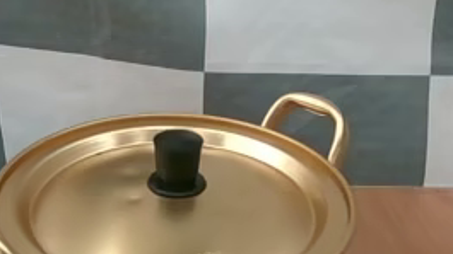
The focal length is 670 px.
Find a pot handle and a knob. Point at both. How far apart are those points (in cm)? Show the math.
Pot handle: pixel (308, 101), depth ≈ 37.0 cm
Knob: pixel (175, 178), depth ≈ 30.6 cm
Offset in the image plane ≈ 8.5 cm
Depth offset = 37.0 − 30.6 = 6.4 cm
Straight-line distance = √(offset in the image plane² + depth offset²) = √(8.5² + 6.4²) = 10.6 cm
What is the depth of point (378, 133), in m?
0.462
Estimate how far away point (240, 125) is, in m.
0.381
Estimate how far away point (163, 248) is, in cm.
27.7
